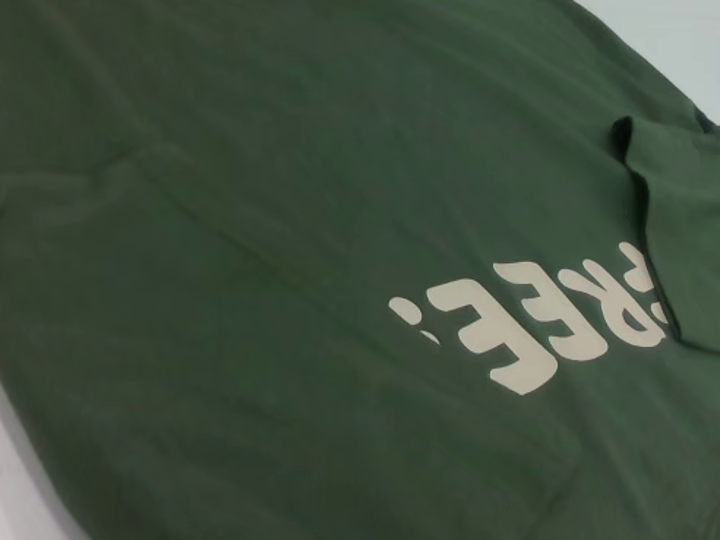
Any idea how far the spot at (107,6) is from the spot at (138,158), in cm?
9.6 cm

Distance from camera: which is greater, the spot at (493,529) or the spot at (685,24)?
The spot at (685,24)

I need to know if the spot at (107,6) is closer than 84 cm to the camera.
Yep

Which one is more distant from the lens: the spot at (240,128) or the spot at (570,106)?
The spot at (570,106)

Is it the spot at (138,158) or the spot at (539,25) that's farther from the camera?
The spot at (539,25)

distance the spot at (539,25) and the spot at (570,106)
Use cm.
9.5 cm

